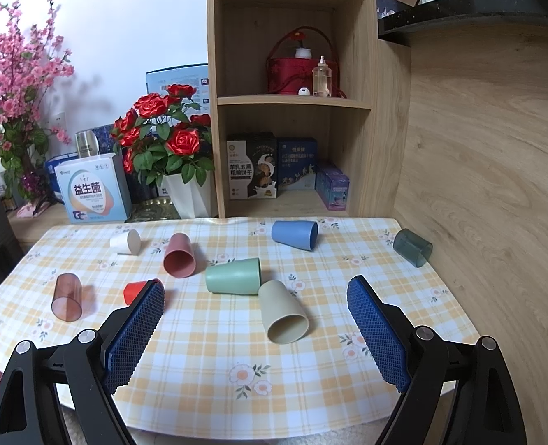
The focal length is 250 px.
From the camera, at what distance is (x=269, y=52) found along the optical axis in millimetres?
806

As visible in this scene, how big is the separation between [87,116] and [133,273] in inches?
33.15

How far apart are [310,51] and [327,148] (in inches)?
16.27

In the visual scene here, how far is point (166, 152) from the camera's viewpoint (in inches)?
23.17

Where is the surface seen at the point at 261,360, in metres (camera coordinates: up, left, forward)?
(-0.226, 0.017, 0.375)

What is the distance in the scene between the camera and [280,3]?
0.67 m

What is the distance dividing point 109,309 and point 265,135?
0.77m

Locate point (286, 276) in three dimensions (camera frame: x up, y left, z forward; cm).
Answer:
(-11.9, -3.0, 55.9)

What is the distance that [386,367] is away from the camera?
7.5 centimetres

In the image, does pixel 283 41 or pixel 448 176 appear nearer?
pixel 448 176

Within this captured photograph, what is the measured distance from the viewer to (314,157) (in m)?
0.98

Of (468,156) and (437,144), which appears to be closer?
(468,156)

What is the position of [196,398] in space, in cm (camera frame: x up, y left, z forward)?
(-26.6, 11.0, 30.2)

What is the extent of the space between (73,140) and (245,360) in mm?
1172

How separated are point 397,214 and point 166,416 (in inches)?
31.74

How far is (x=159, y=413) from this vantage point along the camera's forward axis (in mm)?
268

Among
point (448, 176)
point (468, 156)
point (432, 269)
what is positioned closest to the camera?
point (468, 156)

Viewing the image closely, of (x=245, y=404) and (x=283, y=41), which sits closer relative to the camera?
(x=245, y=404)

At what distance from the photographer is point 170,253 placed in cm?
55.7

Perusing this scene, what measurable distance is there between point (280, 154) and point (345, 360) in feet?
2.50

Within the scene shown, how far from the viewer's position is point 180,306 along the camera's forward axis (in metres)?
0.46

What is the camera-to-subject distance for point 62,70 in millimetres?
568

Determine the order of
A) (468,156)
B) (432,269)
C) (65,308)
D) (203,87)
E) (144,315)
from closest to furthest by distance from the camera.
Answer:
(144,315) < (65,308) < (468,156) < (432,269) < (203,87)
